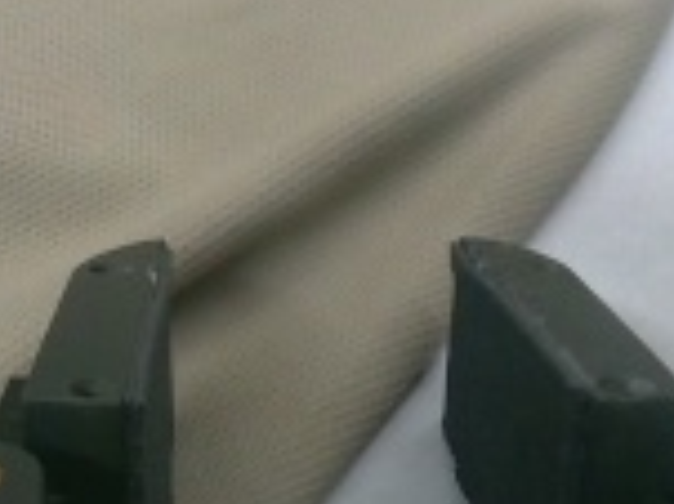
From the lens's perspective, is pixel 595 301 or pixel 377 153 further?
pixel 377 153

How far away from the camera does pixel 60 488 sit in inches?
2.66

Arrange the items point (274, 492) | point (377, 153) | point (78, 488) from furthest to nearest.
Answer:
point (377, 153)
point (274, 492)
point (78, 488)

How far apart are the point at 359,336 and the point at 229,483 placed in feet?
0.07

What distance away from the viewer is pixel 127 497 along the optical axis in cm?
6.8

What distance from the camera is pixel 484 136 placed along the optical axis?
0.13m

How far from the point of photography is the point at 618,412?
0.07 meters

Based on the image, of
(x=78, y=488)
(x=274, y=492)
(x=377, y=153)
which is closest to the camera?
(x=78, y=488)

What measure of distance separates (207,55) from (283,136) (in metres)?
0.02

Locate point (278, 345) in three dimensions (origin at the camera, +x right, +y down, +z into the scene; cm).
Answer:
(-0.7, 1.1, 10.8)

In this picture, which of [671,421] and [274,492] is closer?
[671,421]

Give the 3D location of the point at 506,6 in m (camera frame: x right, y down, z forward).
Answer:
(0.023, -0.034, 0.143)

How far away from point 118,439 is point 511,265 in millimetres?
41

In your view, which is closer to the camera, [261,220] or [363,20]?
[261,220]

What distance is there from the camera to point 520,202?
125 millimetres

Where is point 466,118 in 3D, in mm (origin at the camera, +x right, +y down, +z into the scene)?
(17, -17, 132)

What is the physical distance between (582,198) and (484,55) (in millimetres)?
25

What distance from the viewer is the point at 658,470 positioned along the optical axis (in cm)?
6.9

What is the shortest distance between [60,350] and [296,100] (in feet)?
0.22

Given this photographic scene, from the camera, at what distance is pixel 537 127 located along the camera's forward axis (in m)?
0.13

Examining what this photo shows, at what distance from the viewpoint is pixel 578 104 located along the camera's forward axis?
0.13 meters

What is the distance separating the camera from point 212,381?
10.6 centimetres

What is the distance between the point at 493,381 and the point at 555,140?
5.4 cm
